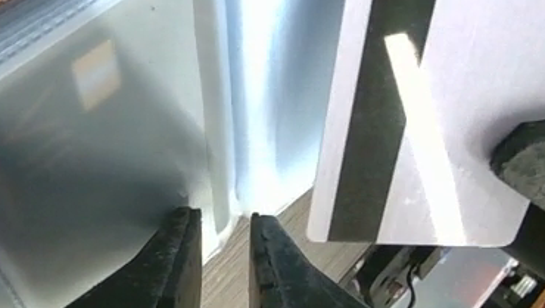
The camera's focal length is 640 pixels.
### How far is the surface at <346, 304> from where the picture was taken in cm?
8.8 cm.

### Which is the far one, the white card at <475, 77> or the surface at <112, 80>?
The white card at <475, 77>.

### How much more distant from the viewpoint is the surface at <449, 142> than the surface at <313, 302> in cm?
6.0 cm.

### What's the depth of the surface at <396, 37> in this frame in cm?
13.2 cm.

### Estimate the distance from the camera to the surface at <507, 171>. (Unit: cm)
14.6 cm.

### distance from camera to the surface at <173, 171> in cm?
13.2 cm.

